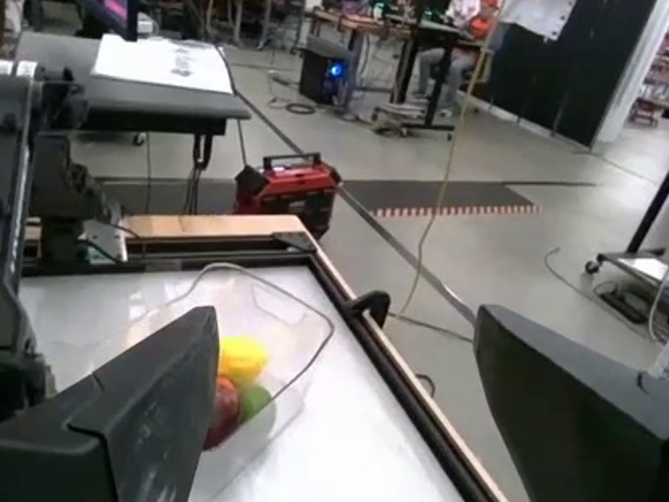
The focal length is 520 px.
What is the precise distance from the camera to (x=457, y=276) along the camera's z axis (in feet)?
9.21

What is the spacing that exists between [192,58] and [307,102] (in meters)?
4.12

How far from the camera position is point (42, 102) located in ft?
1.15

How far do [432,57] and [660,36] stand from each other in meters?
2.10

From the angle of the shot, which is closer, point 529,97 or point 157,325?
point 157,325

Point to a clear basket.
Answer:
(289, 323)

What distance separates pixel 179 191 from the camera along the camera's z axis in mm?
2796

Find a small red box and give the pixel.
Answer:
(289, 191)

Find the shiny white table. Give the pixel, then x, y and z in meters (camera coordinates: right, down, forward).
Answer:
(374,457), at (0.040, 0.211, 0.547)

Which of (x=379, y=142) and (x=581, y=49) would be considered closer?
(x=379, y=142)

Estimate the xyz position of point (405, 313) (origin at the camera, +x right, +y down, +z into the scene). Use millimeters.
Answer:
(311, 279, 2392)

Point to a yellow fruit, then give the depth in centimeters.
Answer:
(239,359), 55.3 centimeters

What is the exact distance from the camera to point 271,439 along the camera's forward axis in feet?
1.75

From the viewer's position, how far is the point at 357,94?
553.5 cm

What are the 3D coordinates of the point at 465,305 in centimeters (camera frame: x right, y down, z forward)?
(61.4, 25.9, 256.1)

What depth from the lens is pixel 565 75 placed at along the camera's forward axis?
5663mm

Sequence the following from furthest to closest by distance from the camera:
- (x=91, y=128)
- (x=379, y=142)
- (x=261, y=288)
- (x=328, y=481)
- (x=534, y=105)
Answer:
(x=534, y=105)
(x=379, y=142)
(x=91, y=128)
(x=261, y=288)
(x=328, y=481)

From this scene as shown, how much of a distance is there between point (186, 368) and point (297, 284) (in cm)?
71.7

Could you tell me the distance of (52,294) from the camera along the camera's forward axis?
2.102 ft

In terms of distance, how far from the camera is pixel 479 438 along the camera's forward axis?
1839mm

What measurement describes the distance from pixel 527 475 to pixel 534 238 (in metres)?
3.61
